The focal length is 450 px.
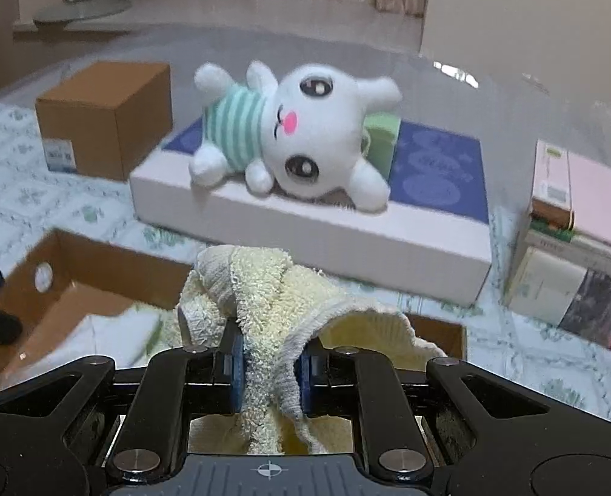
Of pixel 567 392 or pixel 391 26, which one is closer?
pixel 567 392

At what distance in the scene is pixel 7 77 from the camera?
1394 mm

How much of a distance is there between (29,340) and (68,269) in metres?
0.074

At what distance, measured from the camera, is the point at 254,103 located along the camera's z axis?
0.387m

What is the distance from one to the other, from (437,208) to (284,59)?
2.056 ft

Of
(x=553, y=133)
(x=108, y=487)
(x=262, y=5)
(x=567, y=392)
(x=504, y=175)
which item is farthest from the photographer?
(x=262, y=5)

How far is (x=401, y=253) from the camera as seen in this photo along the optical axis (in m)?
0.383

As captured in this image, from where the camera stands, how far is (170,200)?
0.423m

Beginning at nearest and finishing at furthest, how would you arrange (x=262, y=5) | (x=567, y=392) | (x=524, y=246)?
1. (x=567, y=392)
2. (x=524, y=246)
3. (x=262, y=5)

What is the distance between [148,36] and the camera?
1.010m

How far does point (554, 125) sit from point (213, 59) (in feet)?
2.342

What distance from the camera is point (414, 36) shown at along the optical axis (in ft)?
4.239

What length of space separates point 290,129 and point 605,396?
365 mm

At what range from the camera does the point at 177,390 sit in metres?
0.076

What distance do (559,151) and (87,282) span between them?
50.8cm

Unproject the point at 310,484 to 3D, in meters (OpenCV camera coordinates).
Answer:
(0.001, 0.032, 0.055)

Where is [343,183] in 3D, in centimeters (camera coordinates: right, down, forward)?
(3.4, -5.5, 39.0)

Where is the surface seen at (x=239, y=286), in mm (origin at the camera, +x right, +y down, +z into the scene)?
(-18, 11, 126)

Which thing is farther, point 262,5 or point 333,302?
point 262,5

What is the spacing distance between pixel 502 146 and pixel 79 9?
150.6cm

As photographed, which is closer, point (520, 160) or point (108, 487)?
point (108, 487)

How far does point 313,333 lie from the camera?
0.114 m

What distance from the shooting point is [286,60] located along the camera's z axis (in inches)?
35.48
